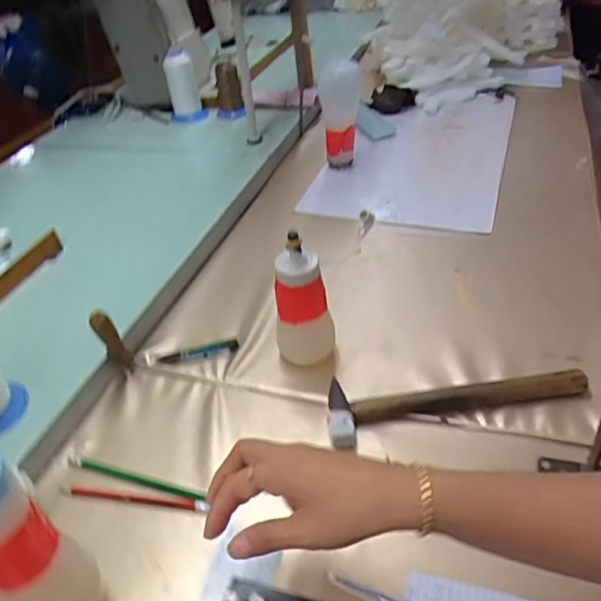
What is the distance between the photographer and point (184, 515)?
1.622 ft

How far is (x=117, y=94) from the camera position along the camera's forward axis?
49.17 inches

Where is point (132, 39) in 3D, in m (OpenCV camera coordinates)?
(-0.334, -0.519, 1.129)

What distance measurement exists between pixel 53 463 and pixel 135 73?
90.6 cm

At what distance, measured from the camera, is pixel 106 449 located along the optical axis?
555mm

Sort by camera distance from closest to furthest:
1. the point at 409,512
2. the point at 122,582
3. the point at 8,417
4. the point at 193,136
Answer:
1. the point at 409,512
2. the point at 122,582
3. the point at 8,417
4. the point at 193,136

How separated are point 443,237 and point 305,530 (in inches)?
21.48

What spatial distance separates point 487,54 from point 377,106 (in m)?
0.31

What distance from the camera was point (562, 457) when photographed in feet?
1.66

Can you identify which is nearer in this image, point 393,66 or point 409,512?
point 409,512

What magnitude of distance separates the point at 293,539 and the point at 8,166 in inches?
43.29

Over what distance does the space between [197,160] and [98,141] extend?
0.730 ft

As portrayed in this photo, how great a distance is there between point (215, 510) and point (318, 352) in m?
0.27

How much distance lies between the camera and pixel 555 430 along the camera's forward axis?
1.731 ft

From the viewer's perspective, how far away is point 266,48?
1.45 metres

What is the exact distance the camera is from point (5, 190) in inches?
47.07

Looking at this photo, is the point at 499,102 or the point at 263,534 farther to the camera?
the point at 499,102

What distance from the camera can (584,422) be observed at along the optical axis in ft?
1.73

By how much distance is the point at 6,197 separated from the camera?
1205mm

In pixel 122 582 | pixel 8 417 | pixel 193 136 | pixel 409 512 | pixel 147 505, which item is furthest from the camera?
pixel 193 136

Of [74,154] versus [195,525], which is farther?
[74,154]

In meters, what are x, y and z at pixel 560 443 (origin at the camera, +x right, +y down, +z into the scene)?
(0.236, 0.130, 0.515)

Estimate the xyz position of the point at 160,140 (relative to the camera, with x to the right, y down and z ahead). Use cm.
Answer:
(-27.6, -31.4, 111.4)
